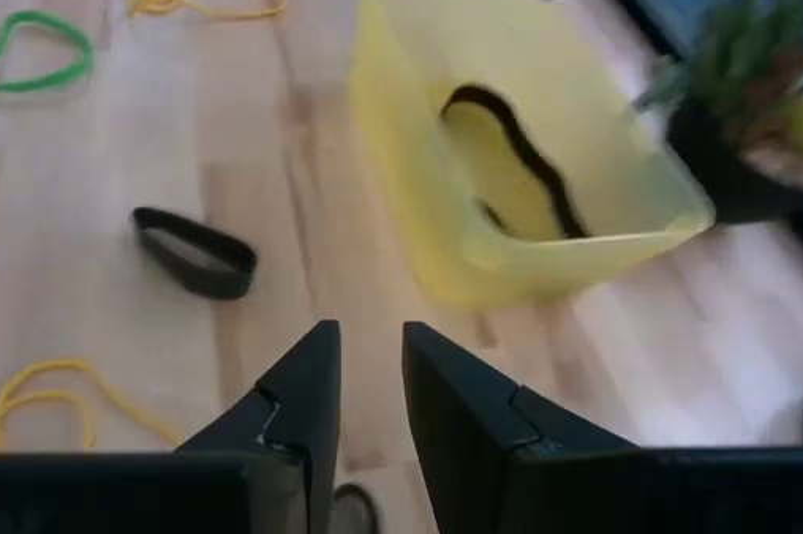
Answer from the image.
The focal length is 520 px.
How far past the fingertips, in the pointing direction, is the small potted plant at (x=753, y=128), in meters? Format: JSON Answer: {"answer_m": 0.199}
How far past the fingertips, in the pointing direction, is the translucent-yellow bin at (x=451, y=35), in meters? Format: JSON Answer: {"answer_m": 0.257}
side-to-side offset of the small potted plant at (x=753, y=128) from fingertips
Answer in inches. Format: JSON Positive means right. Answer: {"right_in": 8.9}
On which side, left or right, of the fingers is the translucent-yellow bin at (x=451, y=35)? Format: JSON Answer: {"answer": "right"}
